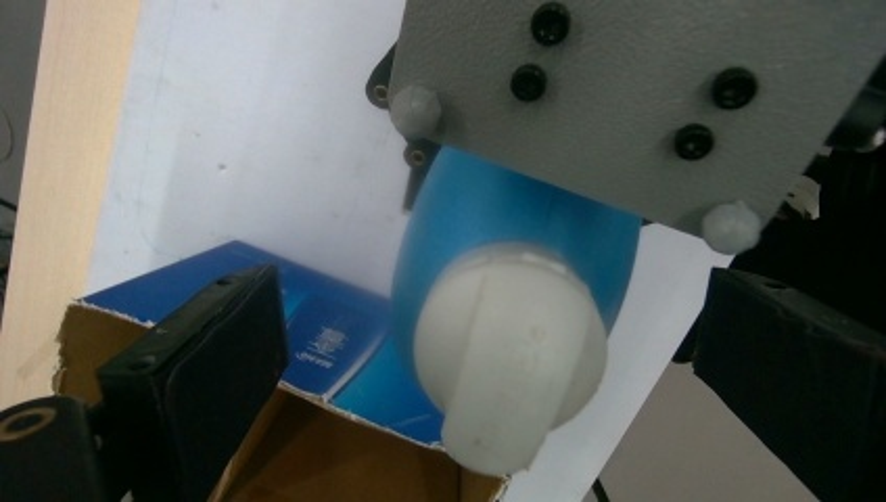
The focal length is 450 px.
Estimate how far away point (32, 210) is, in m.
0.416
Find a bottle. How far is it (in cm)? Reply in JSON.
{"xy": [515, 262], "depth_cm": 8.0}
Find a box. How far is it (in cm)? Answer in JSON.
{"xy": [343, 438], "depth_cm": 35.2}
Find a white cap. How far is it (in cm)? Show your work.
Location: (508, 329)
Endpoints: (433, 290), (568, 417)
Size in pixels = √((568 − 433)² + (417 − 290)²) = 185 px
True size ≈ 2.7 cm
Depth = focal length × true size / size in pixels = 450 × 2.7 / 185 = 6.6 cm
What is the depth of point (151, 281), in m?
0.278
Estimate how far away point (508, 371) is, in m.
0.061
